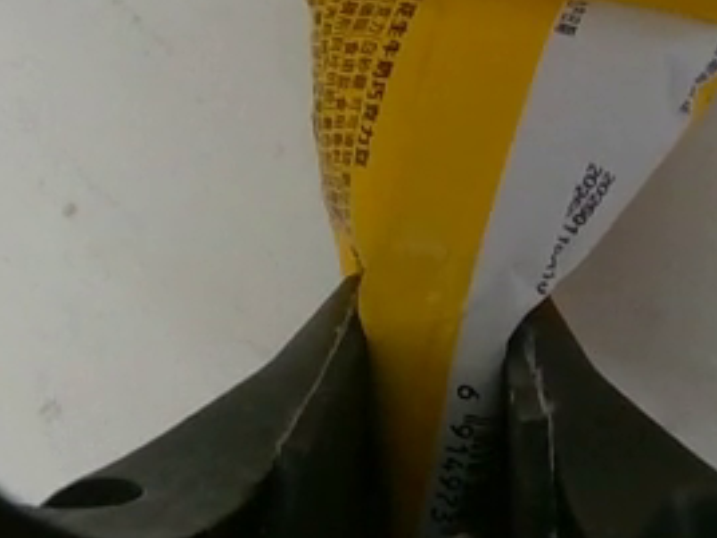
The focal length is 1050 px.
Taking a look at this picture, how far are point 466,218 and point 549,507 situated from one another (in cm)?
4.9

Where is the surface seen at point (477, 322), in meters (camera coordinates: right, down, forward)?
(0.014, 0.006, 0.119)

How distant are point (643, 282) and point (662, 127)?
0.139 feet

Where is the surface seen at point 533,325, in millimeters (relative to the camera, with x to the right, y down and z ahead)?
(20, 6, 120)

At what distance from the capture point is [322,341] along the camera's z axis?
118 millimetres

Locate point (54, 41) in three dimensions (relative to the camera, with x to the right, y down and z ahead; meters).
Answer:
(-0.051, -0.039, 0.181)

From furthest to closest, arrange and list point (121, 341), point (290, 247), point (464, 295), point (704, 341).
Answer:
point (121, 341) → point (290, 247) → point (704, 341) → point (464, 295)

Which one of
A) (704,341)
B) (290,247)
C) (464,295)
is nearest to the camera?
(464,295)

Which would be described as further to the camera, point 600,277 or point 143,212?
point 143,212

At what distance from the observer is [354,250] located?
12.7 centimetres

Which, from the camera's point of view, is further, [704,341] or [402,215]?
[704,341]

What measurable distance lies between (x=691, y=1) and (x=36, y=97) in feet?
0.389

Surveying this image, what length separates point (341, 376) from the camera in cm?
10.7

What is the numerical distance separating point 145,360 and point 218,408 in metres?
0.105

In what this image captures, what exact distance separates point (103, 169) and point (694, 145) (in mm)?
102

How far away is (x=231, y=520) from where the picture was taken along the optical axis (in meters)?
0.065

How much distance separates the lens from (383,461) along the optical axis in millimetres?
124

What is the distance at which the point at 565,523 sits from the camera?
2.65 inches

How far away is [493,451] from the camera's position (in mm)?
121

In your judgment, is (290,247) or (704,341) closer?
(704,341)

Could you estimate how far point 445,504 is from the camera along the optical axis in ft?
0.401

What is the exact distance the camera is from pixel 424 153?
0.119 m

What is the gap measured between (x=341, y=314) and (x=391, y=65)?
3.0 cm
